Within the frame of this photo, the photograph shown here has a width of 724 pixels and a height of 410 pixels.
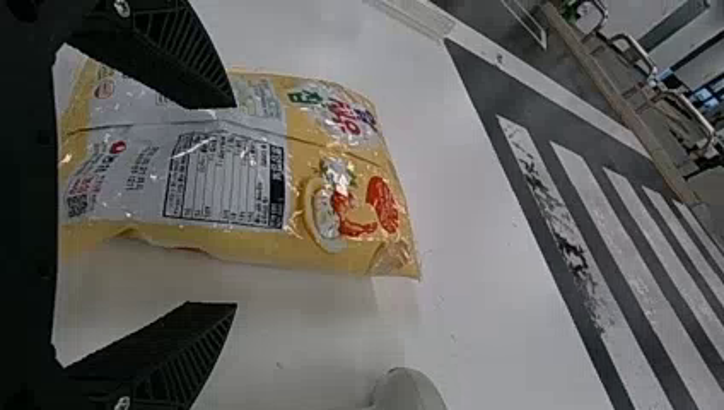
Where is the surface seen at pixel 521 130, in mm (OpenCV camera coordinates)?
(1226, -580, 2948)

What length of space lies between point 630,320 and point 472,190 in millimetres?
2404

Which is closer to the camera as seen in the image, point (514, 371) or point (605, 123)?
point (514, 371)

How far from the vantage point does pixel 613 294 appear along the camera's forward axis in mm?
2305

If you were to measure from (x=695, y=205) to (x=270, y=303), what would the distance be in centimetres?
656.0

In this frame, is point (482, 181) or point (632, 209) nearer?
point (482, 181)

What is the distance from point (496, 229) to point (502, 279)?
0.233 feet

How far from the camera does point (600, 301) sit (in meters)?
2.144

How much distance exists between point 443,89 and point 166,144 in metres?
0.487

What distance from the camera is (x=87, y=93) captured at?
22.1 centimetres

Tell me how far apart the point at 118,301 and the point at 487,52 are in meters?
3.934

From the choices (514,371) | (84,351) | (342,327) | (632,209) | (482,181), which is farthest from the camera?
(632,209)

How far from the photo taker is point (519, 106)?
3230mm

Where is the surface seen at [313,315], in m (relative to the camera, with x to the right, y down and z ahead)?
(-0.039, 0.081, 0.268)

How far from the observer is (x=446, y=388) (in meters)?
0.296

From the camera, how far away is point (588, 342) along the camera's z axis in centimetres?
184.9

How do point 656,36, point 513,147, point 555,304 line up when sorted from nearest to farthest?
point 555,304
point 513,147
point 656,36

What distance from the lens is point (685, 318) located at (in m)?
2.750

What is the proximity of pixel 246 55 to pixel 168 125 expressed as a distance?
0.192m

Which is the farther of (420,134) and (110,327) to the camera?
(420,134)

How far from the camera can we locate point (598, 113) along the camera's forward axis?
4989mm

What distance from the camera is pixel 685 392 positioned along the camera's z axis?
2.131 m

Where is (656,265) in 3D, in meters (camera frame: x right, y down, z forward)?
(2.383, 0.514, 3.034)
